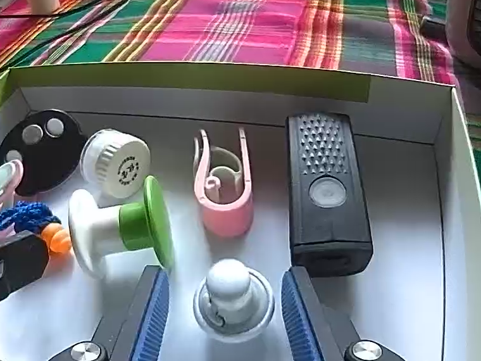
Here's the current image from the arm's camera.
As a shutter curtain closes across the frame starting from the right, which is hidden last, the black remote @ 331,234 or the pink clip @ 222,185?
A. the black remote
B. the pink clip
B. the pink clip
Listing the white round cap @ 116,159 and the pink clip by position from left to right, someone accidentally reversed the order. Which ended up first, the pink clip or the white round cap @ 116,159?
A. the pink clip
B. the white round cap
A. the pink clip
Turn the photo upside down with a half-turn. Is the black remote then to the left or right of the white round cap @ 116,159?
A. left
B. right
A. left
